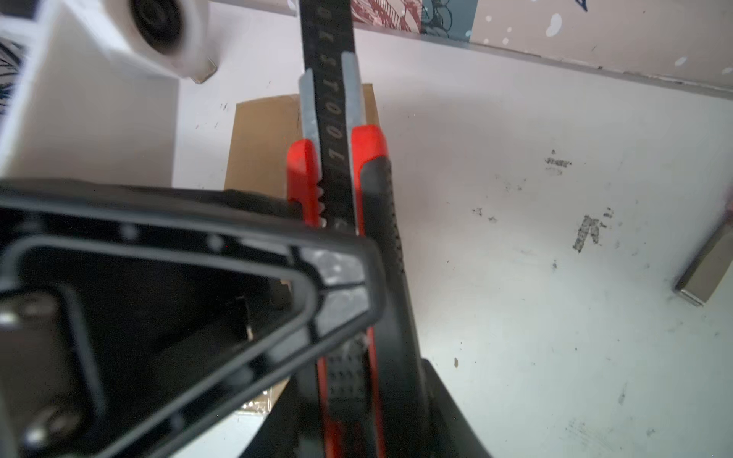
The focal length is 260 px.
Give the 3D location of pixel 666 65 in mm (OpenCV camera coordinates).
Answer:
(415, -206, 353)

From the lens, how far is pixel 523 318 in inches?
11.65

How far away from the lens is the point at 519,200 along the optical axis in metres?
0.33

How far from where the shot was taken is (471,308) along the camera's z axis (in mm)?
308

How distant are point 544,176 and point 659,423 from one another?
0.26 meters

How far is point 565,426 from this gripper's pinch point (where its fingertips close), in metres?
0.30

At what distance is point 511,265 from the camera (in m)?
0.31

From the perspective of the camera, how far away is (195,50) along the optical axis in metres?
0.10

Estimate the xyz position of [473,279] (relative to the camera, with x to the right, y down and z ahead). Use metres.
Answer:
(0.133, 0.063, 0.317)

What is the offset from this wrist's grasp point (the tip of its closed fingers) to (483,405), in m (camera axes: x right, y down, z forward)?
(0.130, 0.134, 0.186)

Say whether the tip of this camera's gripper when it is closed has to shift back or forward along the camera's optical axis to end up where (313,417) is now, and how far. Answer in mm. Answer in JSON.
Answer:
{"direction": "back", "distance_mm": 31}

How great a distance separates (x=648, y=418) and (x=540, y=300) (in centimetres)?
13.3

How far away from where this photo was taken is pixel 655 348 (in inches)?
10.52

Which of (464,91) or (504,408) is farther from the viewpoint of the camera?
(464,91)

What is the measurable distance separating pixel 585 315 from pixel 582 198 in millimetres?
132

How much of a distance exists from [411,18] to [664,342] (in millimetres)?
543

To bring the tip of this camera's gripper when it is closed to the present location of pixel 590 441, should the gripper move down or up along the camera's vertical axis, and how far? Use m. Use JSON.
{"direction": "down", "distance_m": 0.153}

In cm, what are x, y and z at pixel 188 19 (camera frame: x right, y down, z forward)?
(-6.7, -7.3, 9.7)

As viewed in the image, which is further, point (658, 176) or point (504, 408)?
point (658, 176)

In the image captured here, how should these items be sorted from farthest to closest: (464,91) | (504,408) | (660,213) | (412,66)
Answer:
(412,66) > (464,91) > (660,213) > (504,408)

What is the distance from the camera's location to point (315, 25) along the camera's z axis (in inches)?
3.05

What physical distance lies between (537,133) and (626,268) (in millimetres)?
185

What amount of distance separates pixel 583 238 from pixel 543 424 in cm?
20.0

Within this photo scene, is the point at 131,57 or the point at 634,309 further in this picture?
the point at 634,309

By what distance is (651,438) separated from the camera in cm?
24.9

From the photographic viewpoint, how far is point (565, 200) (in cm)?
32.3

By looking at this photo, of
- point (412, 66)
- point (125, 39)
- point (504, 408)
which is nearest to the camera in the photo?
point (125, 39)
